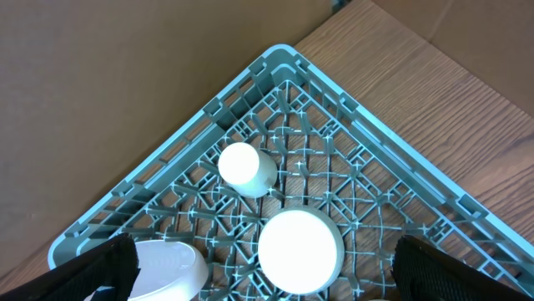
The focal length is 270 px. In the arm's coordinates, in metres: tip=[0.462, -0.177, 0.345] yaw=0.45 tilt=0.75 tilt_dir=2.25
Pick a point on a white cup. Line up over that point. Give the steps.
White cup: pixel (247, 166)
Spot straight below the gripper: (308, 237)
Error right in the image ≈ -0.075 m
Error up in the image ≈ 0.088 m
Image right, in the arm's axes = (cos(yaw), sin(yaw)) = (cos(0.45), sin(0.45)) = (0.900, 0.435)
Image up, in the arm's axes = (-sin(yaw), cos(yaw)) = (-0.435, 0.900)
Move = error right * image right + error up * image up = -0.075 * (0.900, 0.435) + 0.088 * (-0.435, 0.900) = (-0.106, 0.047) m
Goal = tip + move = (0.462, -0.177) + (-0.106, 0.047) = (0.356, -0.130) m
Distance to move = sqrt((-0.106)^2 + 0.047^2) = 0.116 m
Lined up to begin with (within 0.02 m)? 0.116 >= 0.02, so no
